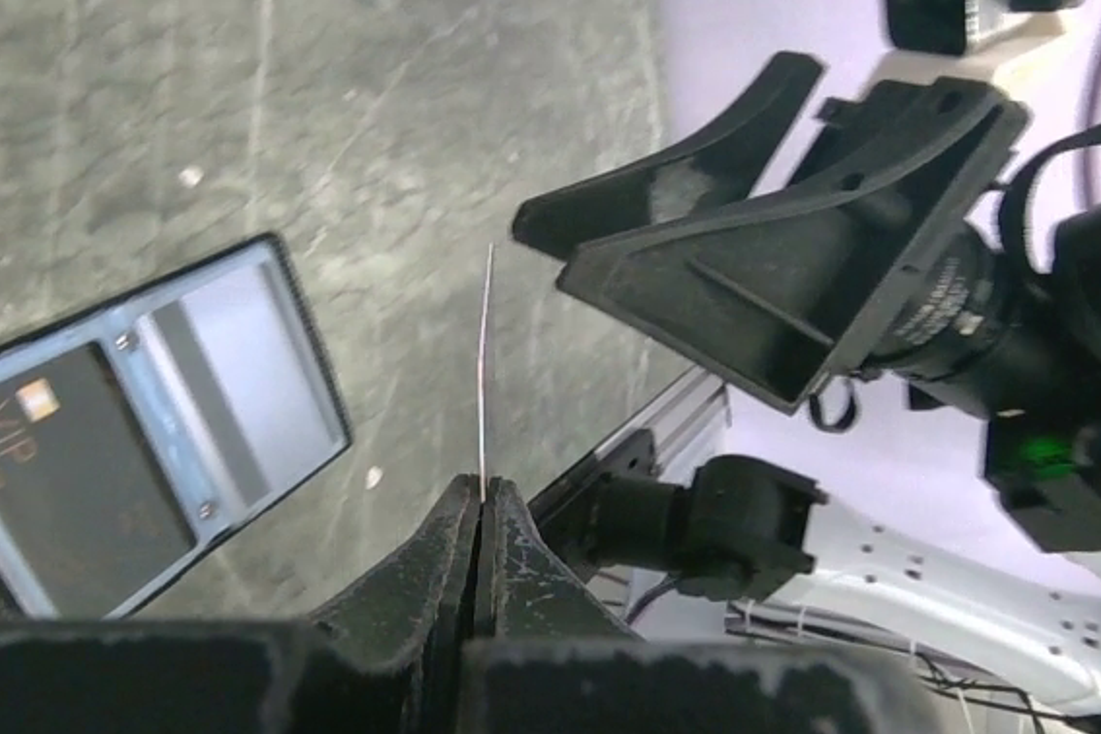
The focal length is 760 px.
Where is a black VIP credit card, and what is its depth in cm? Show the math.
Location: (57, 453)
Opposite edges: (17, 377), (126, 596)
Apparent span = √((126 - 17)² + (596 - 377)²) = 245 px
Physical span ≈ 8.3 cm
Depth = focal length · physical span / apparent span = 760 · 8.3 / 245 = 25.7 cm
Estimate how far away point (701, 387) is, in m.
0.739
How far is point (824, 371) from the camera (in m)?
0.216
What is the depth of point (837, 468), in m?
0.755
